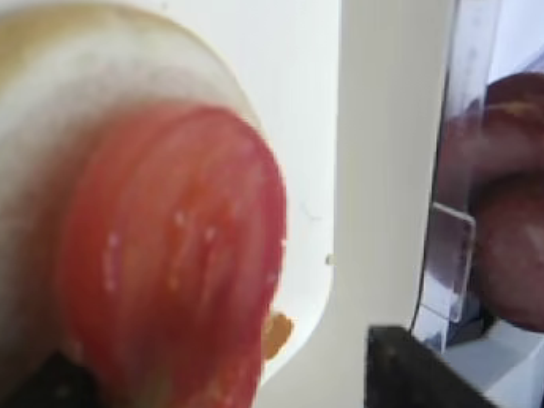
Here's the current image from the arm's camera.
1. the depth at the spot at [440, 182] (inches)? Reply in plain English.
Looking through the camera, the spot at [440, 182] is about 8.4 inches away.
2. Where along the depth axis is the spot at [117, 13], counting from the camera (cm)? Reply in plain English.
The spot at [117, 13] sits 11.4 centimetres from the camera.
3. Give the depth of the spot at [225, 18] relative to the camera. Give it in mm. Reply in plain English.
The spot at [225, 18] lies at roughly 148 millimetres from the camera.
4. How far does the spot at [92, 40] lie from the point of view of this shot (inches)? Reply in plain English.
Relative to the camera, the spot at [92, 40] sits at a depth of 4.2 inches.
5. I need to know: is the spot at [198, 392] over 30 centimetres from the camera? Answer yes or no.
No.
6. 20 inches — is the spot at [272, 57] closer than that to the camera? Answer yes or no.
Yes.
